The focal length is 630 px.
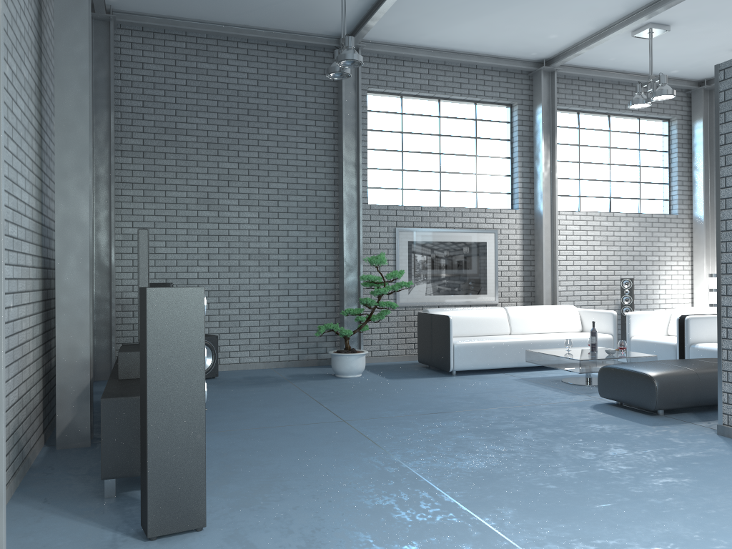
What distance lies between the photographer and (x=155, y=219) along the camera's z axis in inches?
283

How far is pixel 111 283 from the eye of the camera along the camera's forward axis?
6765 millimetres

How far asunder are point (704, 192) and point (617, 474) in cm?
739

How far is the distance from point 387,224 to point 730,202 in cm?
447

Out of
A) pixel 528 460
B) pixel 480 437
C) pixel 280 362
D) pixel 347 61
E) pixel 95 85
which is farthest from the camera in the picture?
pixel 280 362

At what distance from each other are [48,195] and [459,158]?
5.57m

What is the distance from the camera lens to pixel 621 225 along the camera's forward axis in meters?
9.31

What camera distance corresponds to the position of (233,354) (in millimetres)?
7471

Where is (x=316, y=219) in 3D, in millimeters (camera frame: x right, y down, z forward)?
(-612, -682, 7809)

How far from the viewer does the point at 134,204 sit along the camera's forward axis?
23.4 ft

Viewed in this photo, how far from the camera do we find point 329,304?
7.86 meters

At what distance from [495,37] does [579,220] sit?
9.52 feet

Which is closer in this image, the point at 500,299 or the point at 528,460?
the point at 528,460

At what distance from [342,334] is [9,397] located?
12.9 ft

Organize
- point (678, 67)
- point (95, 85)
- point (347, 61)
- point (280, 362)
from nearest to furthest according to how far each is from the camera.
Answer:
point (347, 61) → point (95, 85) → point (280, 362) → point (678, 67)

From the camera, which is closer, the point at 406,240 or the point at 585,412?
the point at 585,412

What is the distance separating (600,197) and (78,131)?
7.55 meters

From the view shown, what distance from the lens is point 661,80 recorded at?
7294 mm

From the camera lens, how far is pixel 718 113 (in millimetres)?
4265

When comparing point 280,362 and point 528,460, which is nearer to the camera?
point 528,460

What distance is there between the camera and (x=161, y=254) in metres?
7.22

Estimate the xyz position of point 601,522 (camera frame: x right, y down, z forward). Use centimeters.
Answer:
(103, 108, 278)

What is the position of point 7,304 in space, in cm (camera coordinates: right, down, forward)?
(-177, 15, 314)
